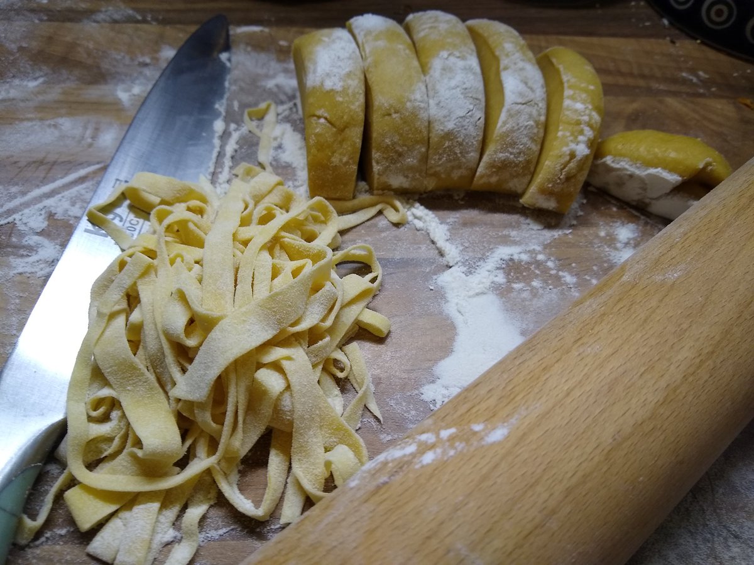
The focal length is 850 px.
Tell me how wide the floured dough at <450, 96> is. Answer: approximately 0.9 in
The pasta dough slice at <393, 105> — how wide is it in reality? Answer: approximately 0.9 in
How far is the pasta dough slice at <393, 105> from the floured dough at <450, 96>? Answer: approximately 0.9 in
camera to the pasta dough slice at <393, 105> distance pls Answer: approximately 13.0 in
